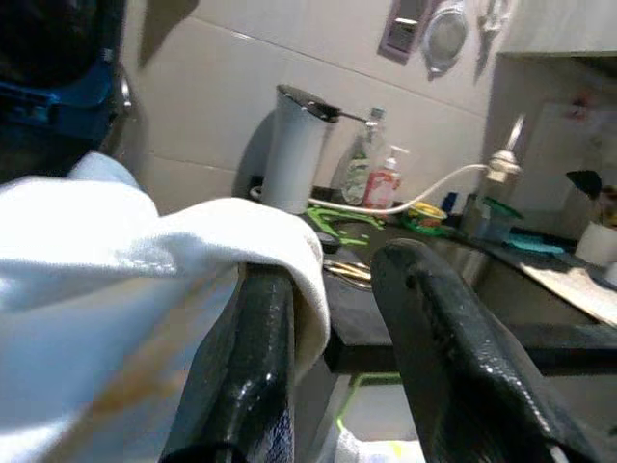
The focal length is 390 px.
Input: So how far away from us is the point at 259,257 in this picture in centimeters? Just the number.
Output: 8.1
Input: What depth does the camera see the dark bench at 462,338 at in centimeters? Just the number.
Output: 6.1
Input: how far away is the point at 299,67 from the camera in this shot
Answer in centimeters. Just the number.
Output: 82.1
